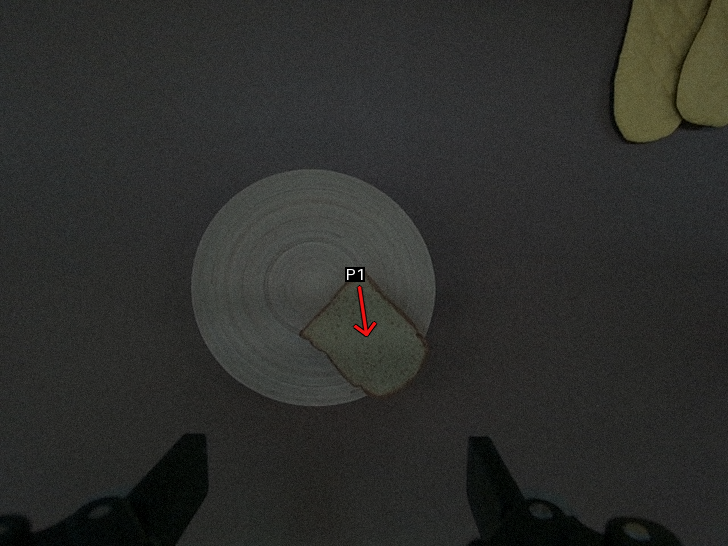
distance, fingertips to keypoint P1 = 38.7 centimetres
